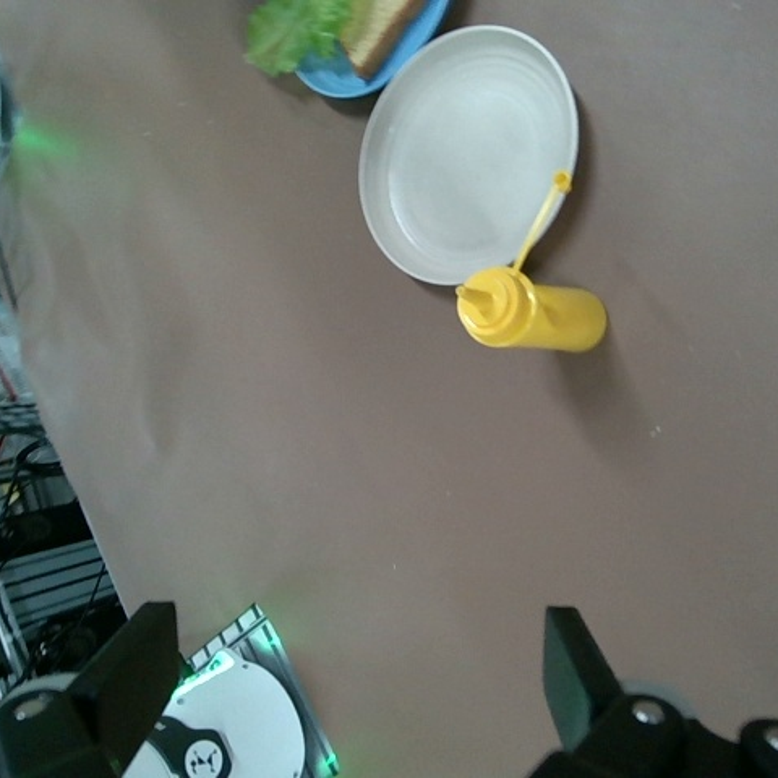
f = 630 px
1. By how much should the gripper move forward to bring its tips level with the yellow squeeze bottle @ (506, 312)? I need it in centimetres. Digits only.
19
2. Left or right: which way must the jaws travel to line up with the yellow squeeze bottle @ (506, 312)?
right
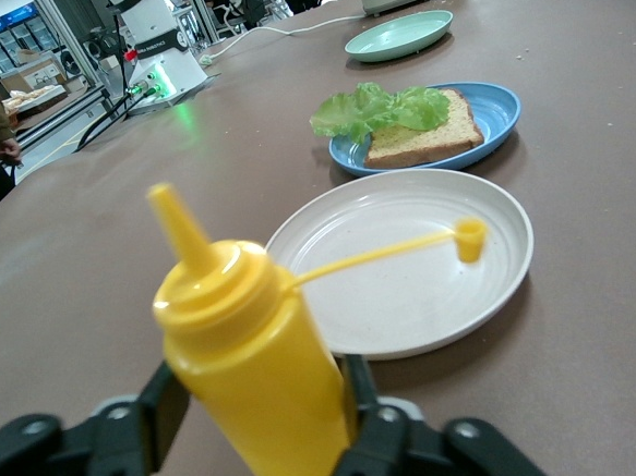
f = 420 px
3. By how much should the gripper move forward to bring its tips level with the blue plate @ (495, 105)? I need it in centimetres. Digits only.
31
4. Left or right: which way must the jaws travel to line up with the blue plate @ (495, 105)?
right
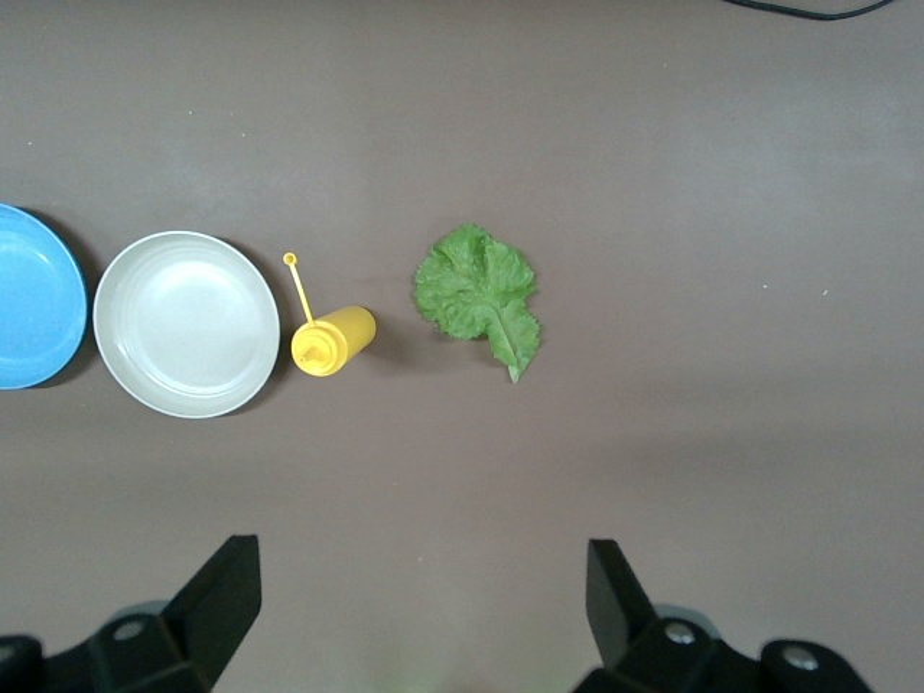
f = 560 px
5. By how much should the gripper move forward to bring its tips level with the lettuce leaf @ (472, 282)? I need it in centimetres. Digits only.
42
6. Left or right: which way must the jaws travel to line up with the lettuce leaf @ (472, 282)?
right
